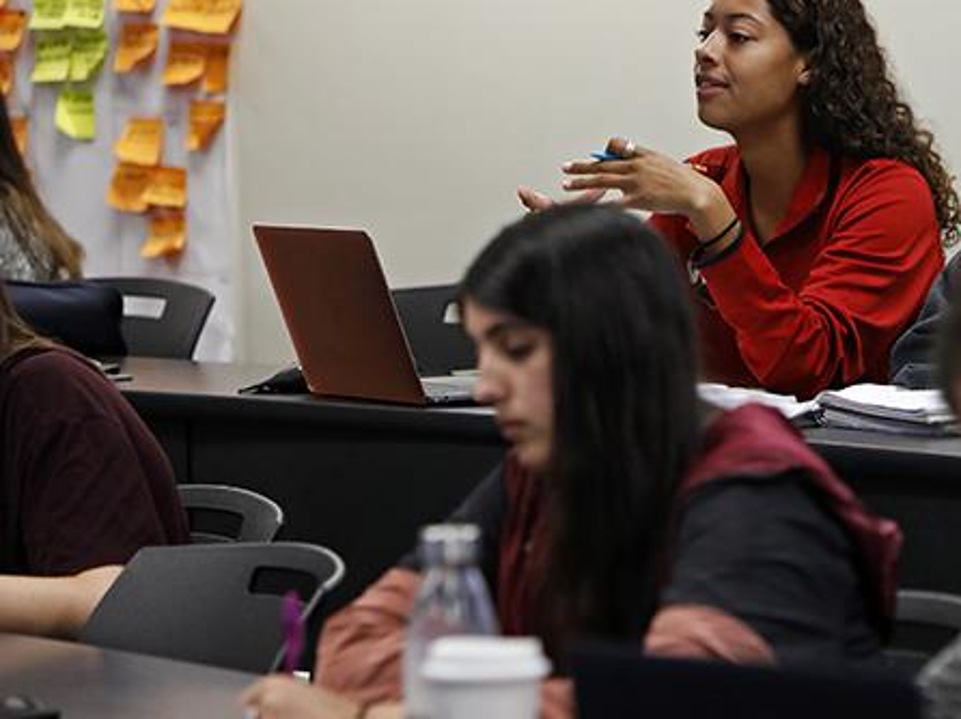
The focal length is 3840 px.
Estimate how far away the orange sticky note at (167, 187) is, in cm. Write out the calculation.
Edges: (143, 195), (187, 195)
True size ≈ 10.7 cm
Apparent size = 187 - 143 = 44 px
Depth = focal length × true size / apparent size = 3840 × 10.7 / 44 = 933.8 cm
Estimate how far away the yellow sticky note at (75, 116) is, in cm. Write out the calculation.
Edges: (75, 83), (75, 140)
True size ≈ 14.2 cm
Apparent size = 140 - 83 = 57 px
Depth = focal length × true size / apparent size = 3840 × 14.2 / 57 = 956.6 cm
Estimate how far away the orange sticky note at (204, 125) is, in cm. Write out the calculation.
Edges: (204, 98), (204, 150)
True size ≈ 12.6 cm
Apparent size = 150 - 98 = 52 px
Depth = focal length × true size / apparent size = 3840 × 12.6 / 52 = 930.5 cm
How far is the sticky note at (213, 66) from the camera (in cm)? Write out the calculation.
Edges: (218, 43), (213, 95)
True size ≈ 12.4 cm
Apparent size = √((218 - 213)² + (95 - 43)²) = 52 px
Depth = focal length × true size / apparent size = 3840 × 12.4 / 52 = 915.7 cm
